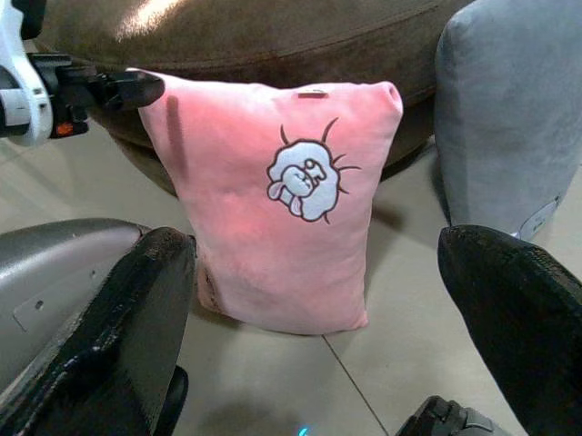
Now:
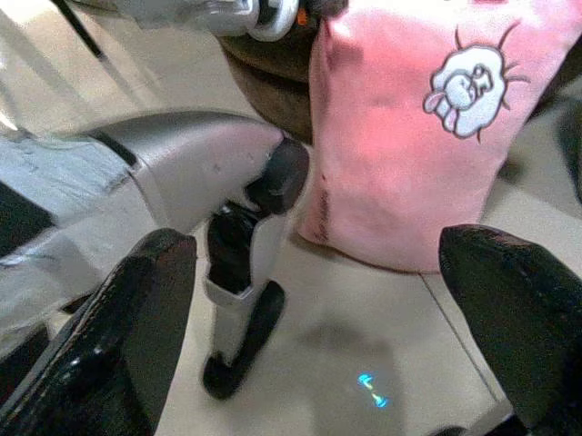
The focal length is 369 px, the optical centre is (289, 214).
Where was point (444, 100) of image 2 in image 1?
[284, 189]
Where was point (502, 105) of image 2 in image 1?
[340, 191]
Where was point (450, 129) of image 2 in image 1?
[298, 214]
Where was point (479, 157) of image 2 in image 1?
[335, 235]
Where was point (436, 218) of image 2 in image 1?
[312, 289]
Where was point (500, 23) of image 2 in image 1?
[320, 119]
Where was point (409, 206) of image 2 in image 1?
[282, 284]
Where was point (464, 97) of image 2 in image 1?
[302, 186]
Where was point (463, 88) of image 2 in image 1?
[299, 178]
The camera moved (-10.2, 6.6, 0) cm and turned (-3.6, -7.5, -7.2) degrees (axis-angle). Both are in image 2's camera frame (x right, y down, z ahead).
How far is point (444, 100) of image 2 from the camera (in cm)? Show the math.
In image 1: (284, 189)
Lens distortion: small
Corrected for the turn = (284, 189) rotated by (3.6, 7.5, 7.2) degrees = (337, 168)
Shift in x = 337 − 444 = -107 px
Pixels from centre = 337 − 289 = 48 px
Depth = (focal length × move right − pixels from centre × move ahead) ÷ shift = (369 × (-10.2) − 48 × 0) ÷ (-107) = (-3763.8 − 0) ÷ (-107) = -3763.8 ÷ (-107) = 35.2 cm
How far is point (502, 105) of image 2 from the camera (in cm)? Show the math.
In image 1: (340, 191)
Lens distortion: small
Corrected for the turn = (340, 191) rotated by (3.6, 7.5, 7.2) degrees = (395, 177)
Shift in x = 395 − 502 = -107 px
Pixels from centre = 395 − 289 = 106 px
Depth = (focal length × move right − pixels from centre × move ahead) ÷ shift = (369 × (-10.2) − 106 × 0) ÷ (-107) = (-3763.8 − 0) ÷ (-107) = -3763.8 ÷ (-107) = 35.2 cm
